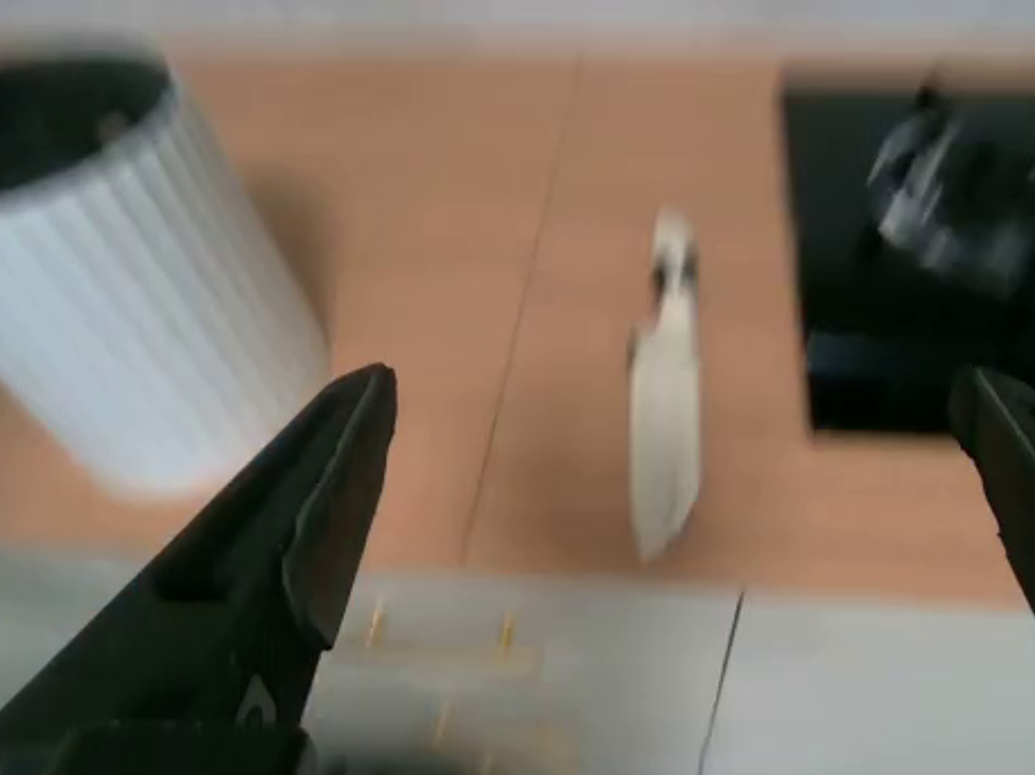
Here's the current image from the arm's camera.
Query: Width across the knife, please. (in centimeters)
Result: 4.4 centimetres
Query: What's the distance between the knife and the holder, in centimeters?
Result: 30.3 centimetres
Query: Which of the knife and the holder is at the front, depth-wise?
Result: The holder
